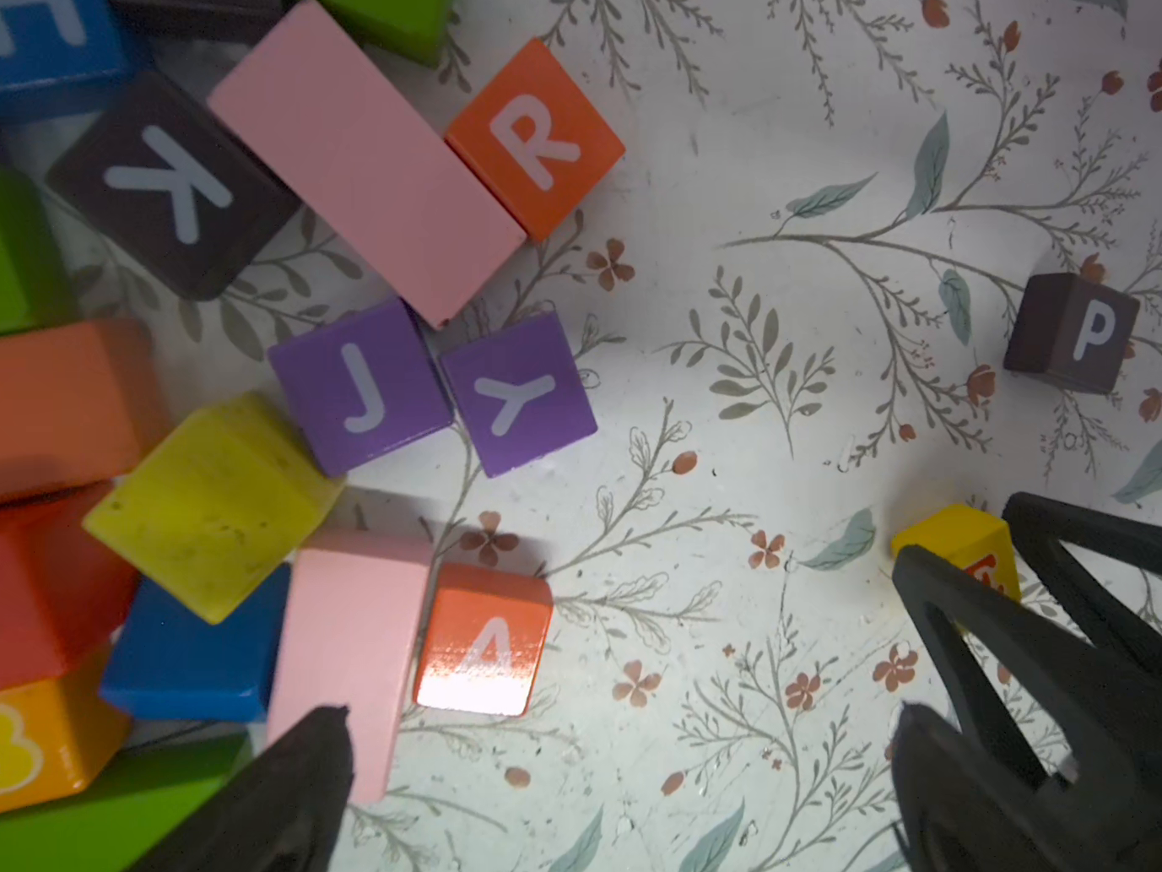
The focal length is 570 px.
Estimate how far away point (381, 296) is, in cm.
13.8
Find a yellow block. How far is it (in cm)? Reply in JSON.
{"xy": [227, 498], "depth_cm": 11.0}
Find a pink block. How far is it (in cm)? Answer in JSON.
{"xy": [316, 111], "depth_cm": 11.7}
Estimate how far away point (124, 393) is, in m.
0.116
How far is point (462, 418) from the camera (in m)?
0.148
